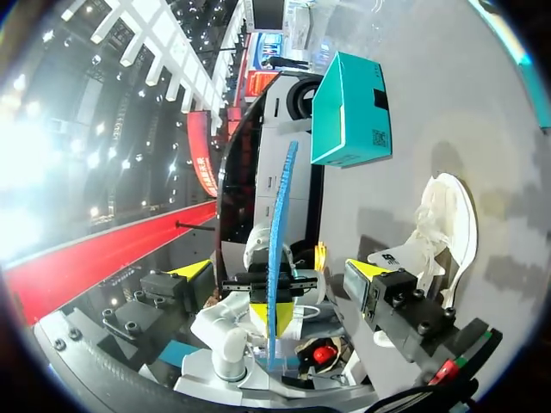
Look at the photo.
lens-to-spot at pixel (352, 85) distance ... 0.37 meters
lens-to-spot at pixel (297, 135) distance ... 2.62 meters
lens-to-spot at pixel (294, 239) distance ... 2.73 meters
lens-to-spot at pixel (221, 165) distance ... 2.69 meters
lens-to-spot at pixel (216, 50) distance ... 5.46 meters
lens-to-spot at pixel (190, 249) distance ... 5.54 meters
